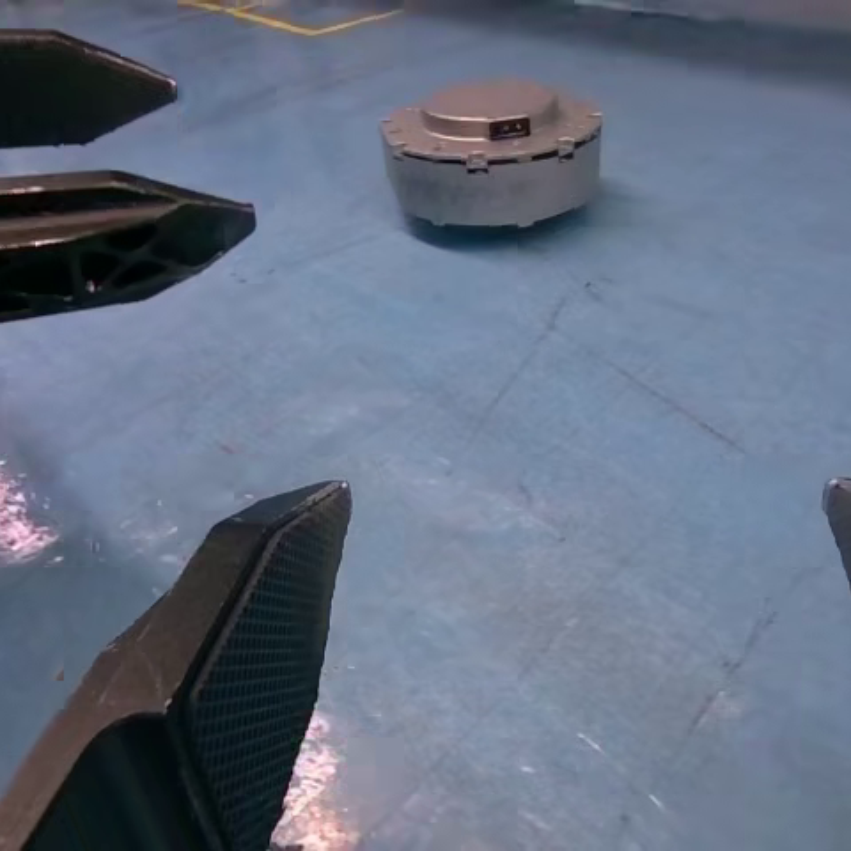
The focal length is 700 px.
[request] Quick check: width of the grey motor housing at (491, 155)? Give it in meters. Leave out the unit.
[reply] 0.090
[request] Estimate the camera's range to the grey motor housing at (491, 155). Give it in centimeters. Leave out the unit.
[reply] 27.6
